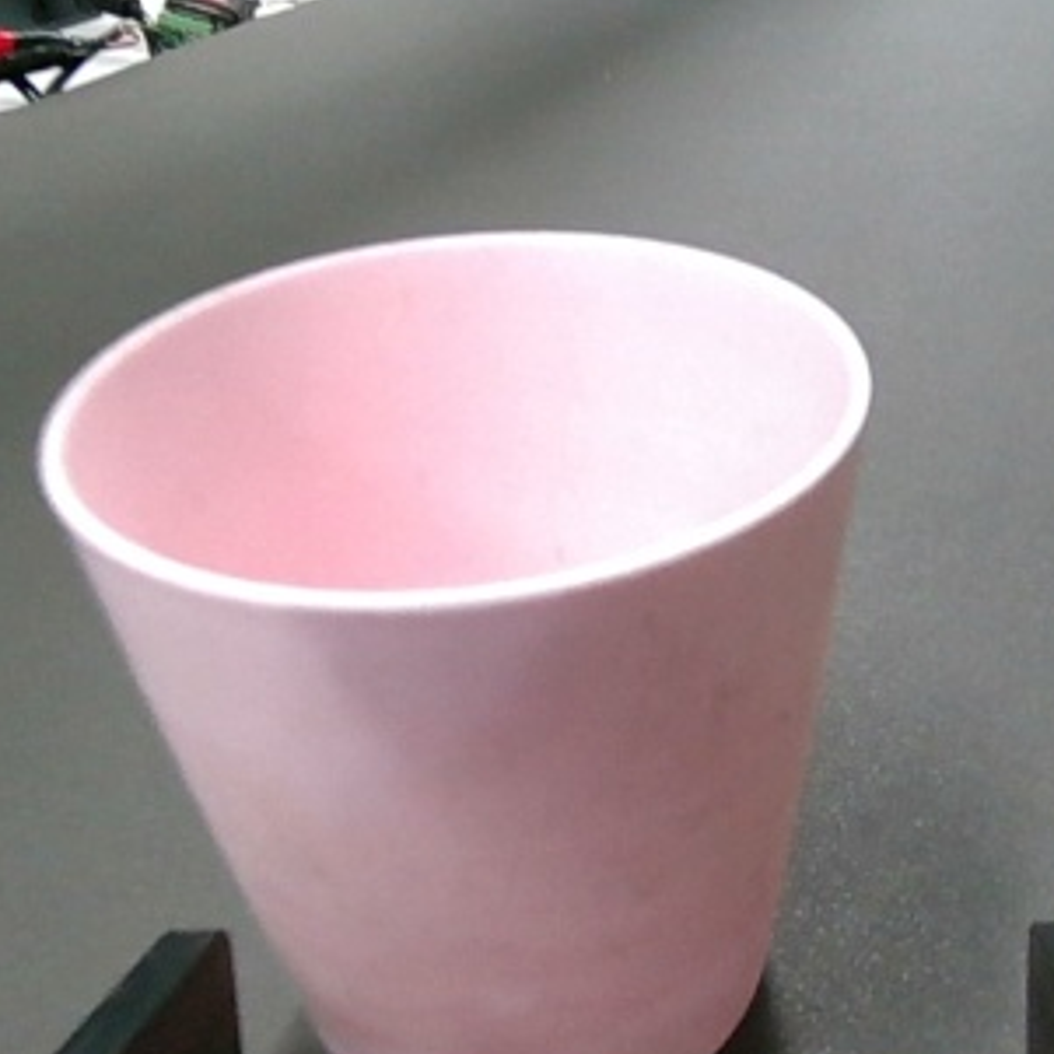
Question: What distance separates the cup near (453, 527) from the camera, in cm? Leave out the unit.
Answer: 16.7

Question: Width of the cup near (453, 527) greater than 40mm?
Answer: yes

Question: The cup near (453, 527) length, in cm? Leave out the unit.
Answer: 9.6

